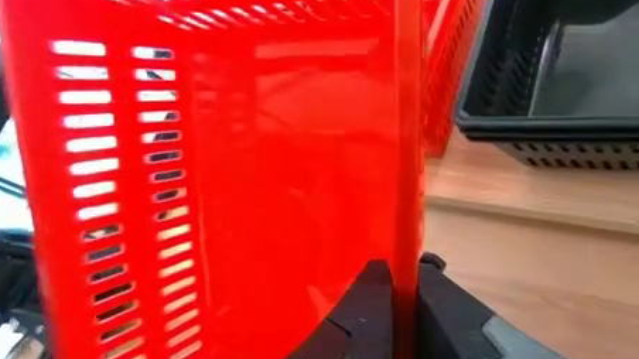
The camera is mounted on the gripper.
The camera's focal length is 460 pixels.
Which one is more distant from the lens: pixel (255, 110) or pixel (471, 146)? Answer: pixel (471, 146)
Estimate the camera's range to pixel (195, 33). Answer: around 195 mm
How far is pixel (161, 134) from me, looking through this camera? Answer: around 195 mm
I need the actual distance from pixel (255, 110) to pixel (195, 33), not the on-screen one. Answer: around 40 mm
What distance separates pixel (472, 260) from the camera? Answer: around 281 mm
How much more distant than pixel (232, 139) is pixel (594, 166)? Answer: around 59 mm
